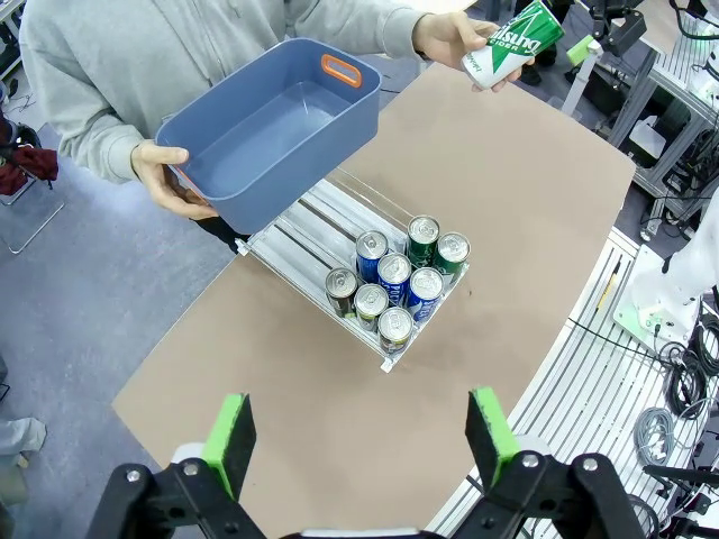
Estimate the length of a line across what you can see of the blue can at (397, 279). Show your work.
True span ≈ 4.5 cm
Edge pixels: (379, 279), (409, 279)
Span in pixels = 409 − 379 = 30 px
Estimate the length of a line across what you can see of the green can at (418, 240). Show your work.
True span ≈ 4.4 cm
Edge pixels: (408, 240), (436, 242)
Span in pixels = √((436 − 408)² + (242 − 240)²) = 28 px
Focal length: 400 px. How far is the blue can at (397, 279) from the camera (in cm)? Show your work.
Distance = focal length × true span / span in pixels = 400 × 4.5 / 30 = 60.0 cm
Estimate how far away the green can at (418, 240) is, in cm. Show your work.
Distance = focal length × true span / span in pixels = 400 × 4.4 / 28 = 62.9 cm
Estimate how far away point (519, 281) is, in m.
0.740
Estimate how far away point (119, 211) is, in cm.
189.6
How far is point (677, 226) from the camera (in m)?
1.753
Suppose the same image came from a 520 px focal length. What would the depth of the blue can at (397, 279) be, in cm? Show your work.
Distance = focal length × true span / span in pixels = 520 × 4.5 / 30 = 78.0 cm
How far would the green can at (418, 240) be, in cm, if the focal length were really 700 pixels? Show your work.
Distance = focal length × true span / span in pixels = 700 × 4.4 / 28 = 110.0 cm
